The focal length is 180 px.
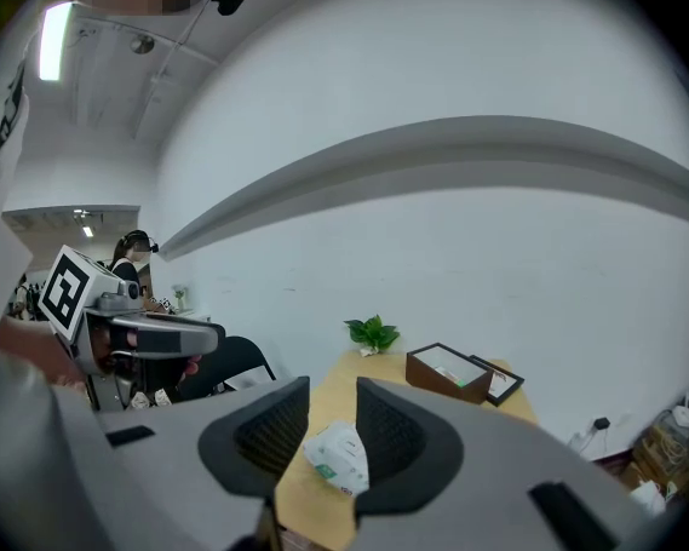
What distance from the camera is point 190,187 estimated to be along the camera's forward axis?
1.07 meters

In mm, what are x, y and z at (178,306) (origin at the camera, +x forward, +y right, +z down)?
(1533, -1802, 318)

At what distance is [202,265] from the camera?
1332 mm

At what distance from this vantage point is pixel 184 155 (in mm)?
1163

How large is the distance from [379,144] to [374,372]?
0.77 m

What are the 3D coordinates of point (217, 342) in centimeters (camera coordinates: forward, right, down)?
(15.0, -12.5, 6.5)

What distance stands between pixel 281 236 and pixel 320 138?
1.620 ft

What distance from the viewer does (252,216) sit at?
3.221 ft

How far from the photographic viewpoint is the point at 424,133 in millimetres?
479

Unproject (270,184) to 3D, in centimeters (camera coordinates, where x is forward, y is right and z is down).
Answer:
(78.4, -34.2, -43.5)

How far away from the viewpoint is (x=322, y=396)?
0.46m

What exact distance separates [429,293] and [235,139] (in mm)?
1220

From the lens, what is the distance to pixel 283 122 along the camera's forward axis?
639mm

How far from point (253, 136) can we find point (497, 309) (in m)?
1.25

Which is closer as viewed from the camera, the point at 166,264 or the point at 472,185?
the point at 472,185

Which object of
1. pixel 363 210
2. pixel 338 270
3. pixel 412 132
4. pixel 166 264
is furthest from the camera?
pixel 166 264

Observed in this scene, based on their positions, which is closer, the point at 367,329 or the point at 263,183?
the point at 367,329

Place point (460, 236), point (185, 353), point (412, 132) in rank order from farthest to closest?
1. point (460, 236)
2. point (412, 132)
3. point (185, 353)

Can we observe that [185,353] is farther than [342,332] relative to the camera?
No

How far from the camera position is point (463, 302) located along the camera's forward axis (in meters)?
0.57

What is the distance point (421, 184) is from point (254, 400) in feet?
2.37

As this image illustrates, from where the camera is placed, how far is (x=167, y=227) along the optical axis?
138.4 centimetres

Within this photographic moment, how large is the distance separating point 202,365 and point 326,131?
1055 millimetres
